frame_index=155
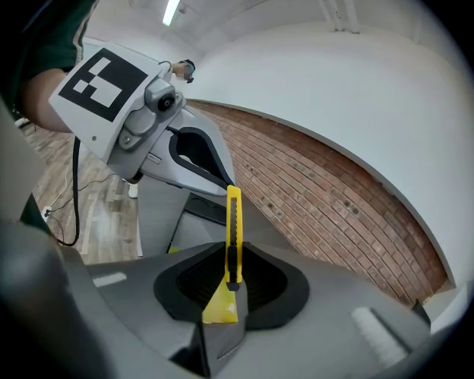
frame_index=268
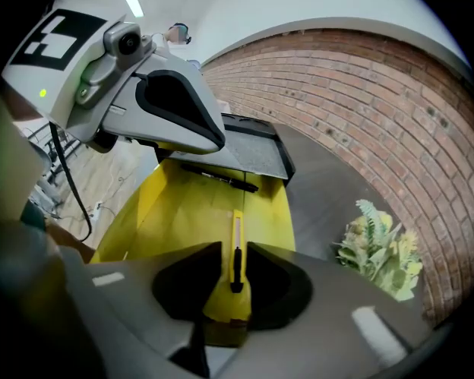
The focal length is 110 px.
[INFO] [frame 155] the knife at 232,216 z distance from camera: 11.9 cm
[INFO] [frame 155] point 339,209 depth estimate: 56.1 cm
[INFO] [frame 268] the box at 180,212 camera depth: 15.4 cm
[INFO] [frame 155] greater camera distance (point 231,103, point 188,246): point 231,103
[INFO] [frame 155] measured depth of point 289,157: 81.0 cm
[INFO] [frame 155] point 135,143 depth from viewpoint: 7.8 cm
